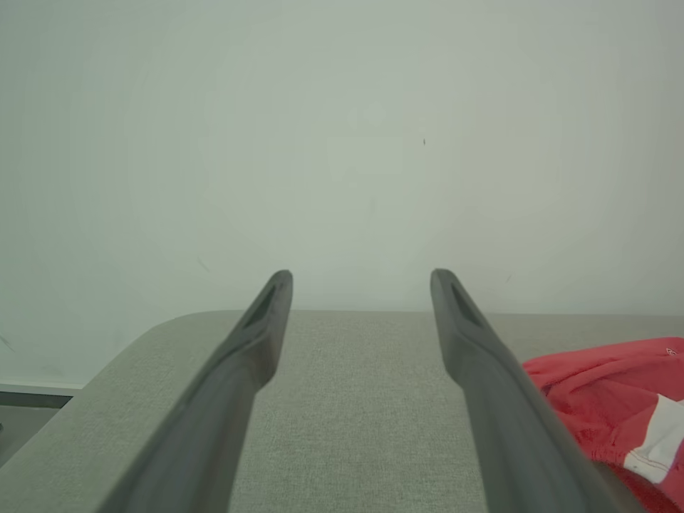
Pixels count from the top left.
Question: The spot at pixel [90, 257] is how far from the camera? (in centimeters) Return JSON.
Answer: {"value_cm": 68.4}

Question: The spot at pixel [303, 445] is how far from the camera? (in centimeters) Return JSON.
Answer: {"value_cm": 28.6}

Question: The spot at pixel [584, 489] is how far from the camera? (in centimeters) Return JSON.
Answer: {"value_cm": 4.8}

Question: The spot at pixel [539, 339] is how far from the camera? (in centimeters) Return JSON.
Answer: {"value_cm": 43.0}

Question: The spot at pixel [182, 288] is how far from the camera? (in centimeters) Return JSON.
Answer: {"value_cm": 68.9}

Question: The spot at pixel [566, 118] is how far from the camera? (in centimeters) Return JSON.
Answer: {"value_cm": 56.9}

